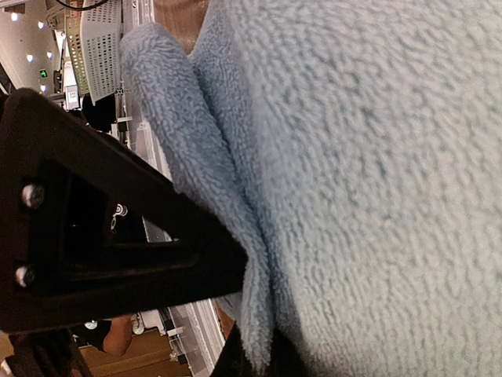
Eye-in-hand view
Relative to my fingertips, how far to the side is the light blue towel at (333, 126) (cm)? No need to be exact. Something like 1 cm right.
